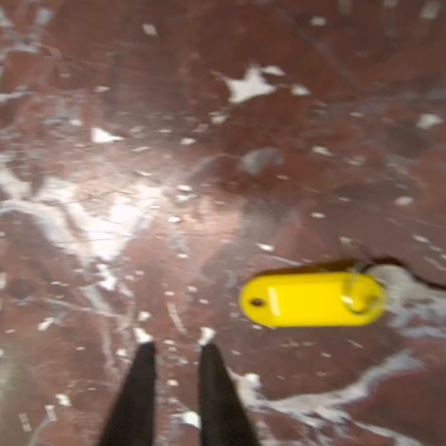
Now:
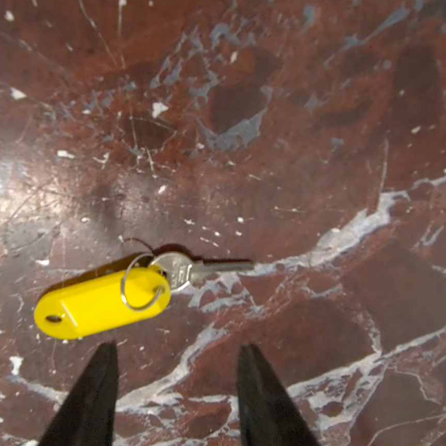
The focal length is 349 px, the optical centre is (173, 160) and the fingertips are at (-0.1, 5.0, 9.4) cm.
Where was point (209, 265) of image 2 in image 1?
[429, 288]
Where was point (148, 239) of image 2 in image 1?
[371, 247]
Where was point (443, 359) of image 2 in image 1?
out of view
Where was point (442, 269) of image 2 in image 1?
out of view
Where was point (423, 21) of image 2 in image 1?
out of view
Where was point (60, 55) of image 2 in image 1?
[350, 60]
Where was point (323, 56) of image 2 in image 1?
out of view
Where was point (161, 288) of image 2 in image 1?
[376, 299]
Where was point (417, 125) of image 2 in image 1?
out of view
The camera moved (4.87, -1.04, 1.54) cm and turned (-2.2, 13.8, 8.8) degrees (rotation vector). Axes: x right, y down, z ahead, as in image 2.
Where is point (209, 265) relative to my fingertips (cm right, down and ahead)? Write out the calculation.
Same point in image 1: (429, 288)
Lens distortion: small
Without the rotation = (429, 288) rotated by (2.2, -13.8, -8.8) degrees = (328, 228)
Disparity in x = 328 - 209 = 119 px
Pixels from centre = 328 - 173 = 155 px
Depth = (focal length · move right - pixels from centre · move ahead) / disparity = (349 · 4.87 - 155 · 1.54) / 119 = (1699.63 - 238.7) / 119 = 1460.93 / 119 = 12.3 cm
Right of the camera ≈ 1.3 cm
Down from the camera ≈ 3.5 cm
From the fingertips = (right, down, depth) - fingertips = (1.3, 3.5, 12.3) - (-0.1, 5.0, 9.4) = (1.4, -1.5, 2.9) cm
Between the fingers? no
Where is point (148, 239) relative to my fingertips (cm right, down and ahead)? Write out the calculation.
Same point in image 1: (371, 247)
Lens distortion: small
Without the rotation = (371, 247) rotated by (2.2, -13.8, -8.8) degrees = (279, 203)
Disparity in x = 279 - 148 = 131 px
Pixels from centre = 279 - 173 = 106 px
Depth = (focal length · move right - pixels from centre · move ahead) / disparity = (349 · 4.87 - 106 · 1.54) / 131 = (1699.63 - 163.24) / 131 = 1536.39 / 131 = 11.7 cm
Right of the camera ≈ -0.8 cm
Down from the camera ≈ 2.5 cm
From the fingertips = (right, down, depth) - fingertips = (-0.8, 2.5, 11.7) - (-0.1, 5.0, 9.4) = (-0.7, -2.5, 2.3) cm
Between the fingers? no
